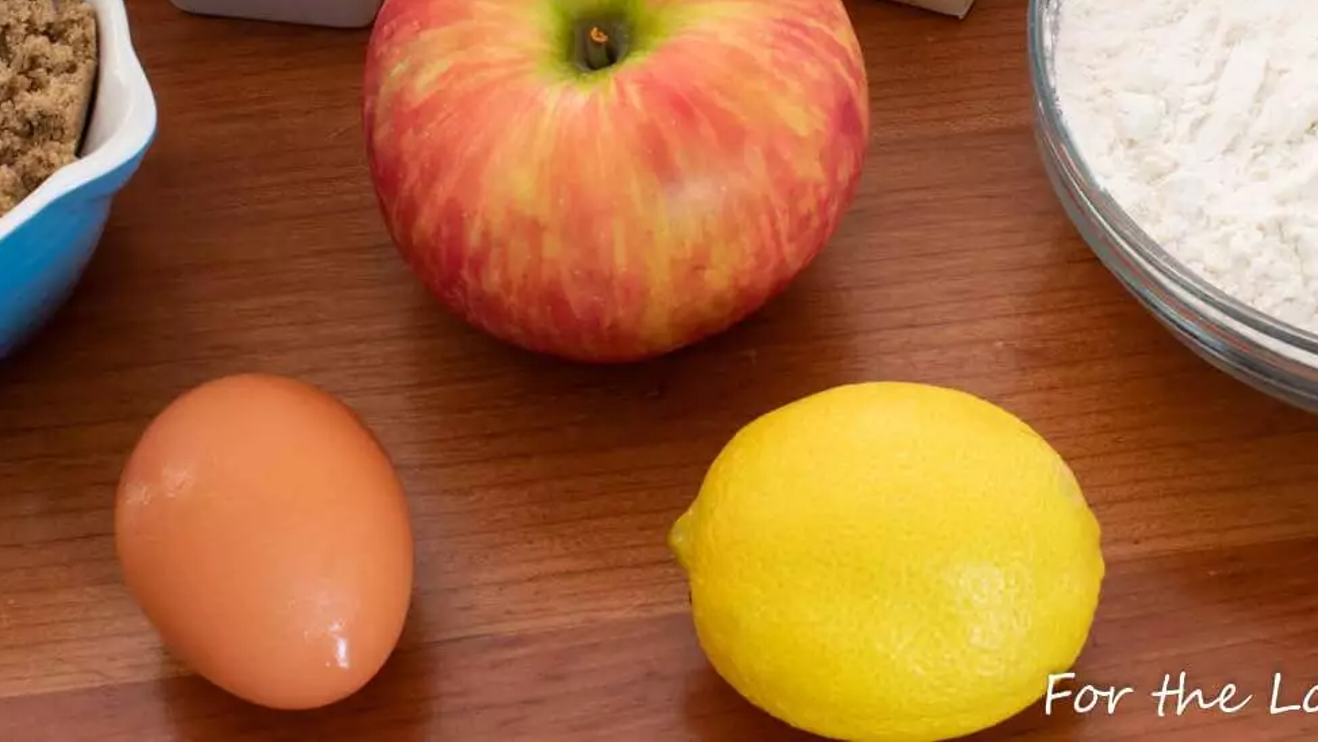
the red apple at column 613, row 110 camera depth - 593 millimetres
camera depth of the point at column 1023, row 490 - 566 millimetres
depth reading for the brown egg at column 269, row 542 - 563 millimetres
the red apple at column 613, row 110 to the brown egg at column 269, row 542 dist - 91 millimetres
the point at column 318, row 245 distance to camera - 652 millimetres
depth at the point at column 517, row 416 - 626 millimetres
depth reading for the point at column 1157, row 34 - 649 millimetres
